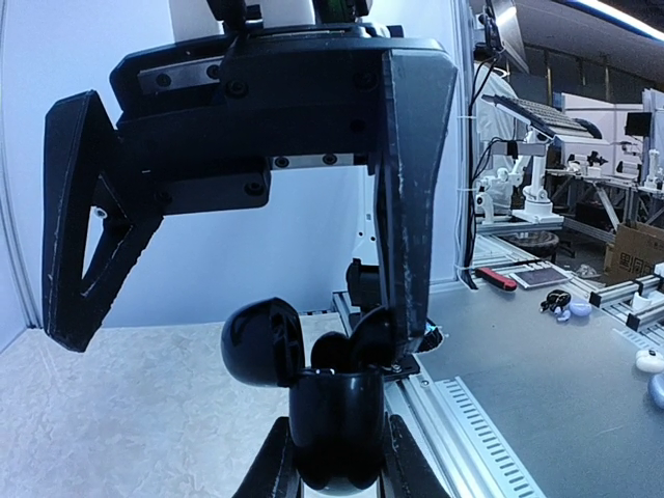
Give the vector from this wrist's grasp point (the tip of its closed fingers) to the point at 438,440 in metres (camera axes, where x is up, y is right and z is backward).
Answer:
(-0.162, 0.116, -0.267)

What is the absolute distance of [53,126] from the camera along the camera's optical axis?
0.090m

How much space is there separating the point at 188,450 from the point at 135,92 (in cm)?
39.0

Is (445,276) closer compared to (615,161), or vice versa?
(445,276)

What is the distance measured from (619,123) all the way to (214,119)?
4.829 metres

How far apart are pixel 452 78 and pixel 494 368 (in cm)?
48.9

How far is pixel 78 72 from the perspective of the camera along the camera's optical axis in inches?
21.84

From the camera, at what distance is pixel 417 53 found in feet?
0.297

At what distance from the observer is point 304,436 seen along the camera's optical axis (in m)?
0.071

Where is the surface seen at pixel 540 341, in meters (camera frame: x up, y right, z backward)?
(-0.151, 0.340, -0.526)

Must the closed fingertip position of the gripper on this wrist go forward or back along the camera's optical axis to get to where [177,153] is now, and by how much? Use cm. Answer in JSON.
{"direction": "forward", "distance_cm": 3.5}

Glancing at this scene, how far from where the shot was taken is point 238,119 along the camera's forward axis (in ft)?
0.396

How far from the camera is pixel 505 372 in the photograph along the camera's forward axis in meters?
0.465

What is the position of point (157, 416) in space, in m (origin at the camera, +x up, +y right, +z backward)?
(-0.218, -0.231, -0.409)

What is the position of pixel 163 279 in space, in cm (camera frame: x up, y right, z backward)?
(-6.2, -35.2, -70.3)

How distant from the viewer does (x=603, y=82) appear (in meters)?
4.392

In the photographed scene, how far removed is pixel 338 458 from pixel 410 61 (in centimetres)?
9.8

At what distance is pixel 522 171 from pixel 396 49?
127.6cm

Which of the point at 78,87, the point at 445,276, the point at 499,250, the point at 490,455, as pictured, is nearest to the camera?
the point at 490,455

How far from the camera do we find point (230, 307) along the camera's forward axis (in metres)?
0.744

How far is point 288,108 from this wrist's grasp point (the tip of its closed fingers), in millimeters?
103

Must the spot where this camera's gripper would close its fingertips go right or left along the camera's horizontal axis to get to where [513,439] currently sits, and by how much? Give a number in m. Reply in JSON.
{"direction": "right", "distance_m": 0.202}

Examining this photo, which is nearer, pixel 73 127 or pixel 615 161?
pixel 73 127

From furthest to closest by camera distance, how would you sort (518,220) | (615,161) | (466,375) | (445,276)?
(615,161), (518,220), (445,276), (466,375)

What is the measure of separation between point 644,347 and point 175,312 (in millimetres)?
909

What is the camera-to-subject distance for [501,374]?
462 mm

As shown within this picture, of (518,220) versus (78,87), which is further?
(518,220)
